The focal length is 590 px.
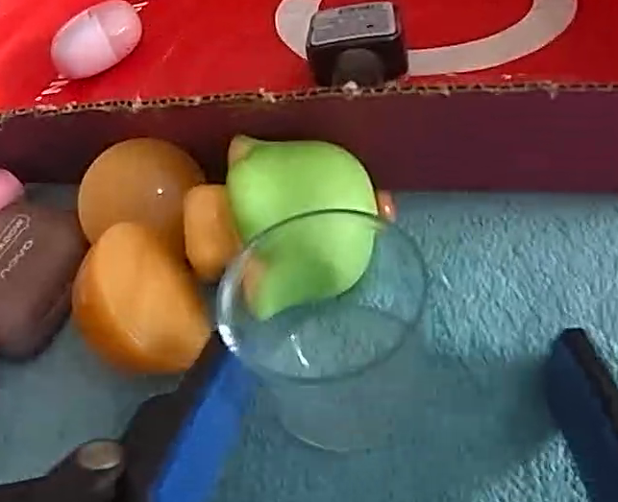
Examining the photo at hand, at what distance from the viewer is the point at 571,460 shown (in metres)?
0.103

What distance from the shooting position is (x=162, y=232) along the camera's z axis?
0.493ft

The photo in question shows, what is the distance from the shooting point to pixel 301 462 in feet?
0.384

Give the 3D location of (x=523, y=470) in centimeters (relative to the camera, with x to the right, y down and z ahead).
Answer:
(4.0, 4.4, 10.4)

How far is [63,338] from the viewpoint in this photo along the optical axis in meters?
0.154

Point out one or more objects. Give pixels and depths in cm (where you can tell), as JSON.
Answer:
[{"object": "black cube", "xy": [356, 39], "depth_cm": 18.5}, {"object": "cardboard box", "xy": [476, 140], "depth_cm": 13.5}, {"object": "clear glass cup", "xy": [333, 330]}, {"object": "pink case", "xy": [98, 36], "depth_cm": 23.8}]

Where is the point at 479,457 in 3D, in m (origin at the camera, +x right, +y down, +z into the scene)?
(0.032, 0.042, 0.109)

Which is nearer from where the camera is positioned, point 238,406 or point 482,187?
point 238,406

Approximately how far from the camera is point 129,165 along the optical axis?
0.512ft

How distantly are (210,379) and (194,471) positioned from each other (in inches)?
0.71

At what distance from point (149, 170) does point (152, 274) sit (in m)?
0.037

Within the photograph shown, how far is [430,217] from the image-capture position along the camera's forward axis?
157mm

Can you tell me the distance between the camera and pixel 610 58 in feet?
0.591

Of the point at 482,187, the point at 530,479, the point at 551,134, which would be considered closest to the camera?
the point at 530,479

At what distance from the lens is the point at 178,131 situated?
154mm

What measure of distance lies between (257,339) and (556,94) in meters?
0.082

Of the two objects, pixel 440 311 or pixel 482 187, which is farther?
pixel 482 187

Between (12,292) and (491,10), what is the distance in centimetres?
21.3
